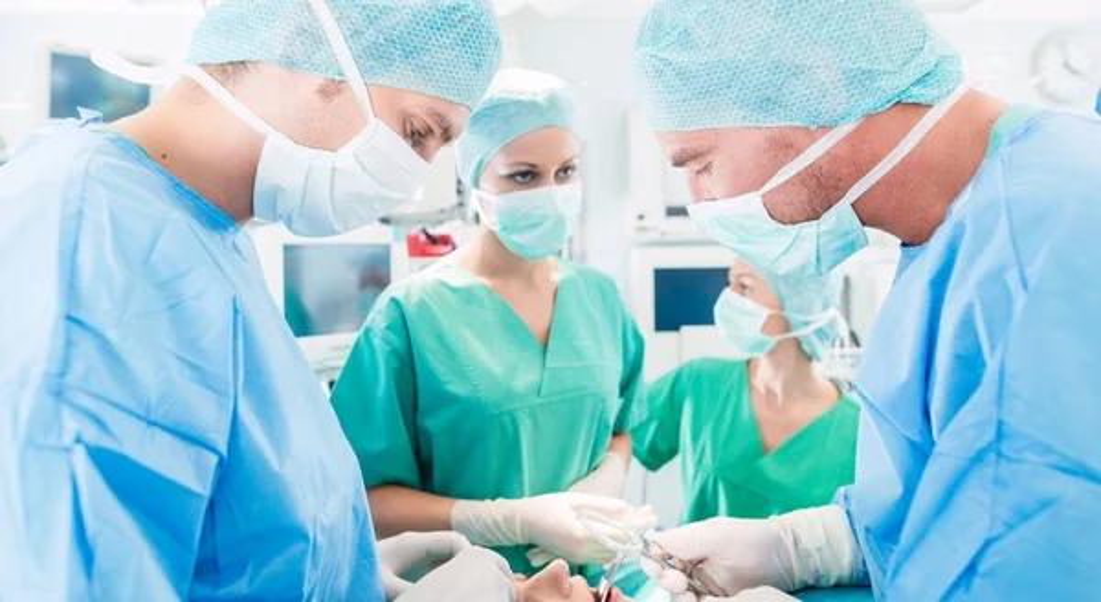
(1) Camera distance of the green surgical cap located at <512, 116>?
Solution: Approximately 112.8 centimeters
(2) At what distance from the camera does the medical monitor located at <327, 285> appear?
Solution: Approximately 162.1 centimeters
(3) If I'm looking through this camera, how far away is the point at <166, 309>?
Solution: Approximately 64.7 centimeters
(4) Length of the straight line joining the point at <166, 309> and the point at <444, 296>?
Solution: Approximately 50.1 centimeters
(5) What depth would a depth sensor at the camera report for the point at <1045, 373>?
Solution: Approximately 59.8 centimeters
(6) Does the gown sleeve located at <380, 399> lie beyond 300 centimeters of the camera?
Solution: No
(7) how far between the medical monitor located at <327, 285> and the gown sleeve located at <380, 399>
Solution: Approximately 62.6 centimeters
